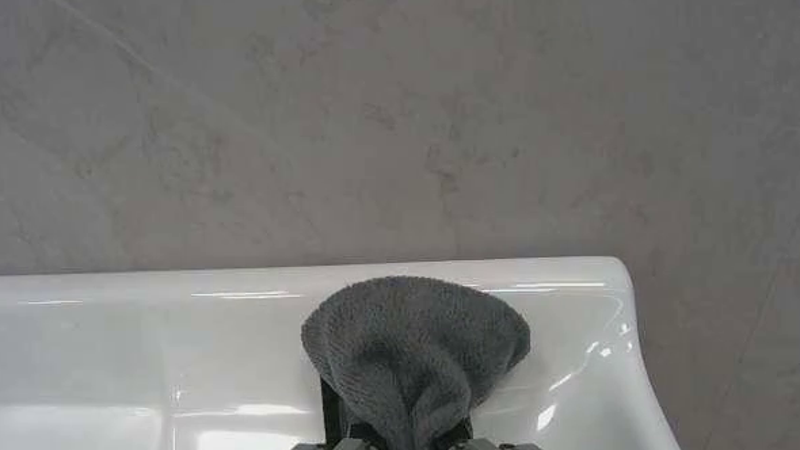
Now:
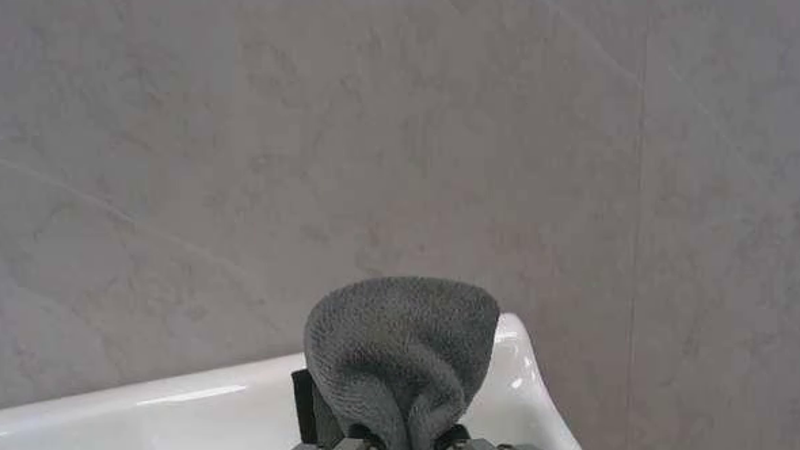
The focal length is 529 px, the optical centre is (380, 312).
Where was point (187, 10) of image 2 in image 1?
out of view
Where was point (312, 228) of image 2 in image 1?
[378, 106]
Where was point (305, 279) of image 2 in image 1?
[360, 174]
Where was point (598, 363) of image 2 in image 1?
[706, 337]
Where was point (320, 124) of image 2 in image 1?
out of view
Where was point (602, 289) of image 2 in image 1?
[742, 245]
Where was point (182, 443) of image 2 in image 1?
[190, 349]
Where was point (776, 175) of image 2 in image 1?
out of view
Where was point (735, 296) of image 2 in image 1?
out of view
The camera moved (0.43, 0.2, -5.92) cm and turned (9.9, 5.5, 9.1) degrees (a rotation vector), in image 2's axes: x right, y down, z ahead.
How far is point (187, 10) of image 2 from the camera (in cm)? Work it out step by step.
Match in image 1: out of view, so can't triangulate
Estimated depth ~ 22.9 cm
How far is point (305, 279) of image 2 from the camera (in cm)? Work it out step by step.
Match in image 1: (360, 174)
Lens distortion: small
Without the rotation = (360, 174) rotated by (-9.9, -5.5, -9.1) degrees = (296, 276)
Parallax in x = 296 - 305 = -9 px, too small to triangulate
Estimated depth ~ 28.9 cm
